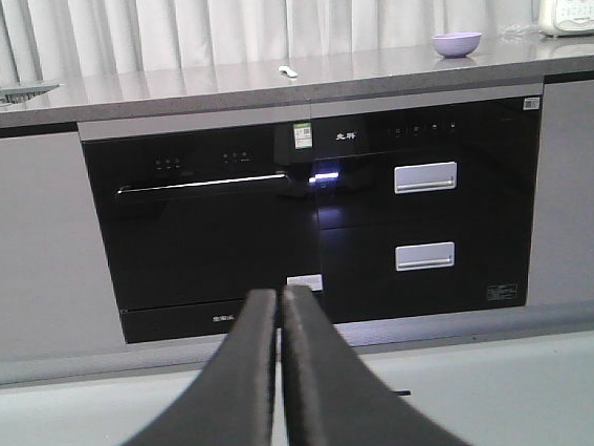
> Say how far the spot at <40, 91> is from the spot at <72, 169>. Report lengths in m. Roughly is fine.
around 0.6 m
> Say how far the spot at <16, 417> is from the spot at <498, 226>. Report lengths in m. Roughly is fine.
around 1.4 m
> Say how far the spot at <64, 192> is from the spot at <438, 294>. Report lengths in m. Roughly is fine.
around 1.1 m
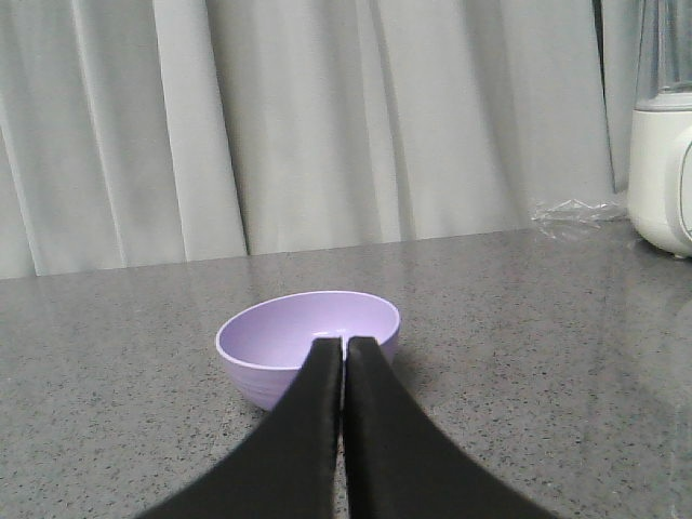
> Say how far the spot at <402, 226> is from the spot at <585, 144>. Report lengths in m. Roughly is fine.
around 0.3 m
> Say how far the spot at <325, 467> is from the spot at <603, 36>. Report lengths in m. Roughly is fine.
around 0.8 m
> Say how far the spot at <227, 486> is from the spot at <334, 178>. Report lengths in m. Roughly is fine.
around 0.8 m
